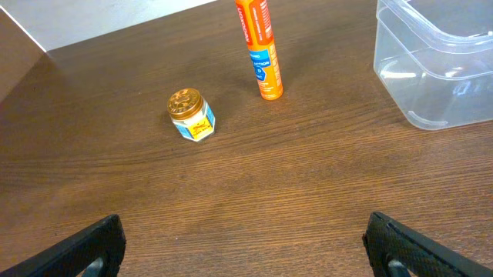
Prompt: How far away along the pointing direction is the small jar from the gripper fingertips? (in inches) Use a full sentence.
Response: The remaining forward travel before the fingers are even with the small jar is 7.0 inches.

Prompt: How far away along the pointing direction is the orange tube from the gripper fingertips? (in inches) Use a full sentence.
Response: The remaining forward travel before the fingers are even with the orange tube is 7.4 inches.

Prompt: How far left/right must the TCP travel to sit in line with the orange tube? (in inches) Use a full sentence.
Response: Lining my fingers up with the orange tube takes a sideways move of 0.4 inches to the right.

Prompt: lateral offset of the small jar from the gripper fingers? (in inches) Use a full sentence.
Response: Centering the tool tip on the small jar calls for a sideways translation of 2.4 inches to the left.

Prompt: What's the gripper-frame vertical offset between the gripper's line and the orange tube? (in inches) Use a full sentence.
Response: Measured in the wrist cam image, the orange tube's vertical distance from the end effector's aim line is 2.4 inches up.

